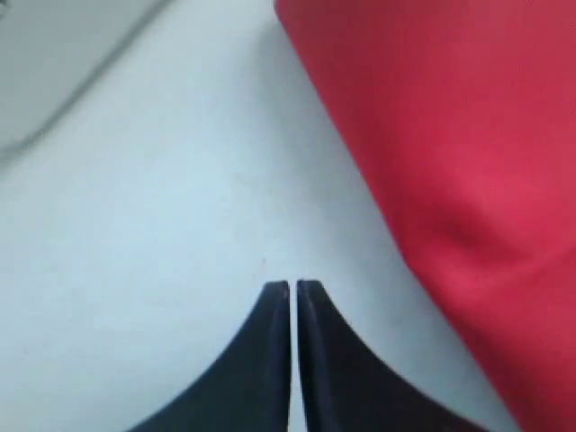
i need the depth for the spot at (x=247, y=291)
19.3 cm
whats closer to the camera the spot at (x=427, y=345) or the spot at (x=308, y=78)
The spot at (x=427, y=345)
please estimate depth for the spot at (x=27, y=104)
22.6 cm
Please estimate how far the spot at (x=427, y=345) lies from the spot at (x=27, y=104).
21.7 cm
How far does the spot at (x=16, y=395) lie from the point of view of this shot?
25.0 cm
How far into the scene is the spot at (x=18, y=375), counting from the camera?
25.1 cm
I'd like the distance from the camera to the spot at (x=89, y=221).
23.5 cm
What's the as-the-crow-flies distance from the spot at (x=18, y=375) to the spot at (x=308, y=78)?
22.8 cm
